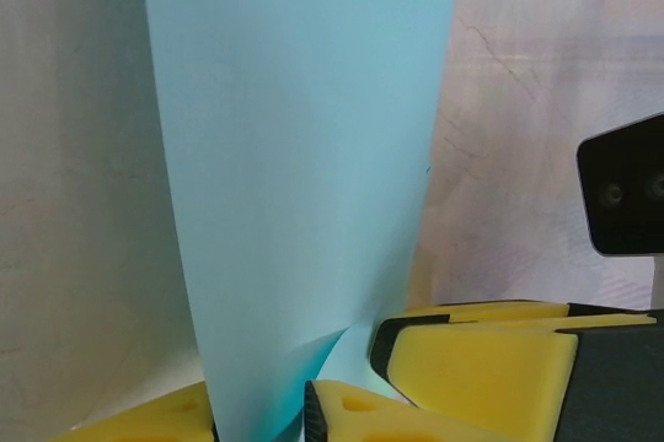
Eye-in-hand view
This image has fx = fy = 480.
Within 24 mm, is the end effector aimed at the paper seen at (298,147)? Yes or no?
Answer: no
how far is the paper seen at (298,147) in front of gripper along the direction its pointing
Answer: Roughly 27 mm.
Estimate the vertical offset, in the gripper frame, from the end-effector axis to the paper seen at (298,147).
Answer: Up: 43 mm.
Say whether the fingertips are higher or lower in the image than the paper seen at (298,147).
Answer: Lower.
